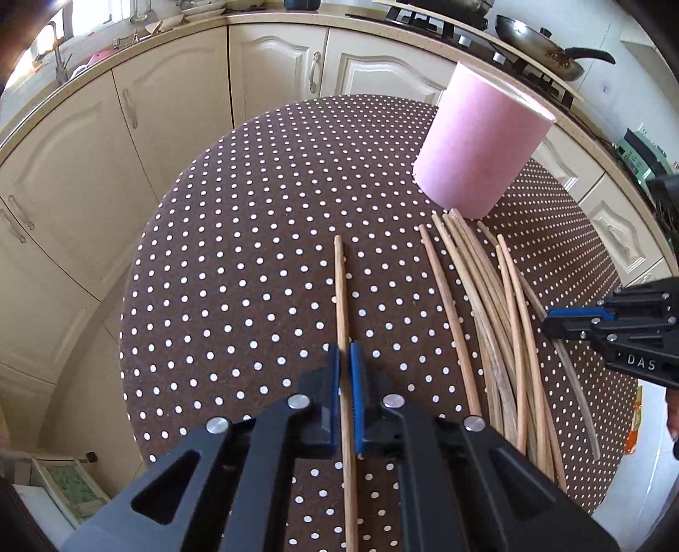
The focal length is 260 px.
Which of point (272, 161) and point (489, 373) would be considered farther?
point (272, 161)

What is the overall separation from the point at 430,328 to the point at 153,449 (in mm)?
168

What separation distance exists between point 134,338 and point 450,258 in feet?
0.679

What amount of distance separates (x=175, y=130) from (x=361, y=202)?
34.51 inches

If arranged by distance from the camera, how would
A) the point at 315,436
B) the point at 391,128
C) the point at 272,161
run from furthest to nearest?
the point at 391,128, the point at 272,161, the point at 315,436

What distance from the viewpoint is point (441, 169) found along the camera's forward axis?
0.176 meters

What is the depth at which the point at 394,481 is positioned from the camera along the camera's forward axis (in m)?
0.102

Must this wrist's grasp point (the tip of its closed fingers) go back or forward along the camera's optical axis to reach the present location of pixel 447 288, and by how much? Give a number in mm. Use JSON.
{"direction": "forward", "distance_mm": 22}

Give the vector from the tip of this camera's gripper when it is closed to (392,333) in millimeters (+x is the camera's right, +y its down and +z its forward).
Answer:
(28, -8, 7)

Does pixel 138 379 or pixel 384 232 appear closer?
pixel 138 379

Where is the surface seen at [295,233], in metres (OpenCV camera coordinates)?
(-0.029, -0.032, 0.159)

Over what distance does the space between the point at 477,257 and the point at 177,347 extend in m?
0.192

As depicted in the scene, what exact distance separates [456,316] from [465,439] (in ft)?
0.317

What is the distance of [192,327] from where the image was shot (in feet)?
0.400

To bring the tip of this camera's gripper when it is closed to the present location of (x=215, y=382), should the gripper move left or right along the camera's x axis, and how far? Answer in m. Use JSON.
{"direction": "left", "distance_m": 0.062}

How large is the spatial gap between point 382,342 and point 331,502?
0.089 m

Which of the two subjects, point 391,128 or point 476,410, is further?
point 391,128

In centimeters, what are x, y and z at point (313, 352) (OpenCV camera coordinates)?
(-1.4, 3.4, 12.7)

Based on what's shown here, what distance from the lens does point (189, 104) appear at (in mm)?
621

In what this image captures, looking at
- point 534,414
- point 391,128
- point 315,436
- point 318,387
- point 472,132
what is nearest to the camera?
point 315,436

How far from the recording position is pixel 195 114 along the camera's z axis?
674 mm

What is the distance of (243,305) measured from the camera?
0.133 meters

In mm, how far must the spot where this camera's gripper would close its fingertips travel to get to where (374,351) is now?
18

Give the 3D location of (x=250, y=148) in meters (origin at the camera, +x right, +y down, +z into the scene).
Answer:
(-0.079, -0.117, 0.194)

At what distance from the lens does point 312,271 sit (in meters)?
0.148

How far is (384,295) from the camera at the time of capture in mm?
148

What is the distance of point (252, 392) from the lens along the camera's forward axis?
0.113m
